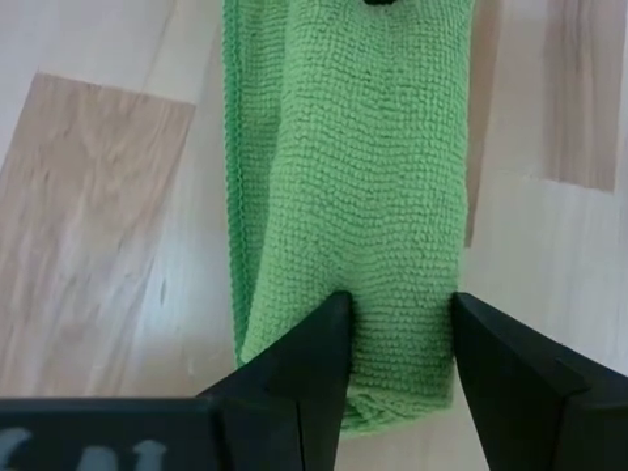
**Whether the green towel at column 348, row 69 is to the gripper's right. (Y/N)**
N

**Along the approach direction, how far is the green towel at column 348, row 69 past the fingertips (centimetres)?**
1.6 cm

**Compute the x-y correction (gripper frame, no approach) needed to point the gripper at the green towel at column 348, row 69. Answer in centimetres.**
left 1.2 cm, up 5.9 cm

